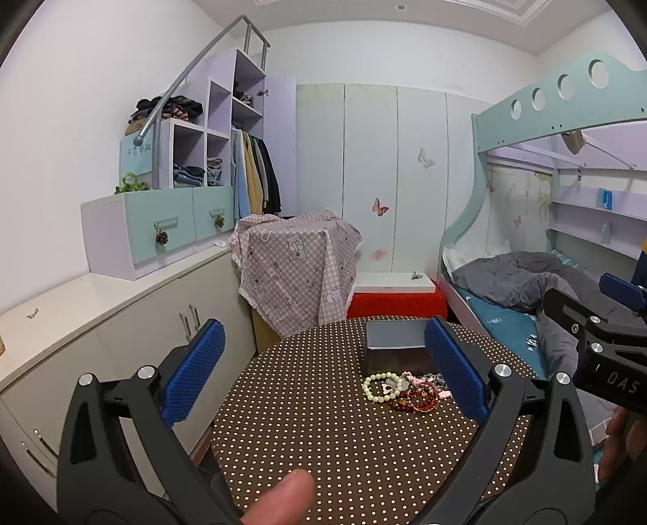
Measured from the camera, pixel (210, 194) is 109 centimetres away.
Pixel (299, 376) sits 40 centimetres from the camera.
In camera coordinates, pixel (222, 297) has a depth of 104 centimetres.
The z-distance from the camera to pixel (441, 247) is 178 centimetres.
